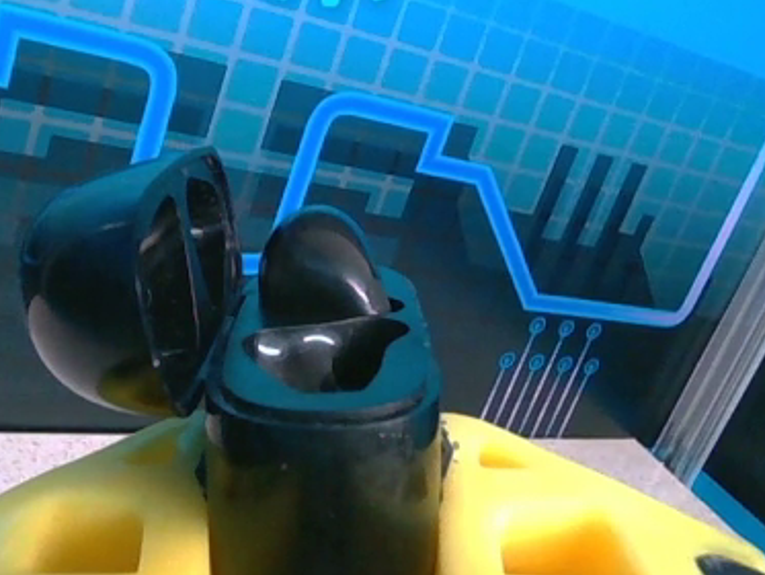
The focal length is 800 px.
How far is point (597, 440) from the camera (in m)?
0.834
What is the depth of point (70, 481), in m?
0.073
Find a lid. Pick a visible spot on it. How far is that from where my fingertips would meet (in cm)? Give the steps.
Where the fingertips would meet: pixel (326, 465), depth ≈ 9.3 cm
Lid: pixel (132, 259), depth ≈ 7.3 cm
Forward = object depth − fingertip depth = 7.3 − 9.3 = -2.0 cm
Right of the fingertips ≈ -1.8 cm
Down from the fingertips ≈ -2.6 cm
Straight-line distance = √(forward² + right² + down²) = √((-2.0)² + (-1.8)² + (-2.6)²) = 3.7 cm
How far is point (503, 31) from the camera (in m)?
0.610
